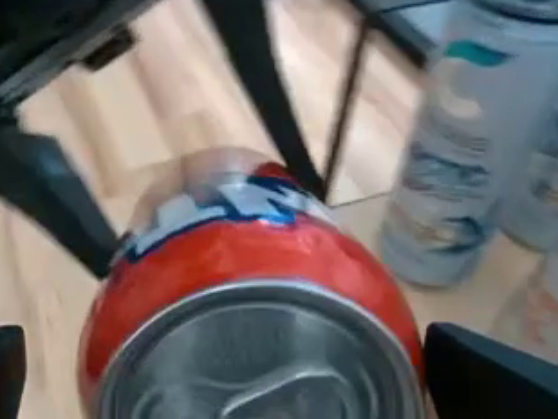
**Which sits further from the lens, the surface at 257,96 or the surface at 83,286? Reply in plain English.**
The surface at 83,286 sits farther back.

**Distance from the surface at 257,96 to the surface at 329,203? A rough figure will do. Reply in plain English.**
It's about 0.28 metres.

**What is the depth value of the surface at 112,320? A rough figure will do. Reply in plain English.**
The surface at 112,320 sits about 0.10 metres away.

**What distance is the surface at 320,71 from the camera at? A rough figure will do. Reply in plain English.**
Around 0.58 metres.

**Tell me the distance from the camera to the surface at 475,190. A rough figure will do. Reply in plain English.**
Roughly 0.29 metres from the viewpoint.

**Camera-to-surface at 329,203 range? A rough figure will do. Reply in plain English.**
Estimated at 0.46 metres.

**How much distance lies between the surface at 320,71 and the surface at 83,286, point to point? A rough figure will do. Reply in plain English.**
Roughly 0.32 metres.

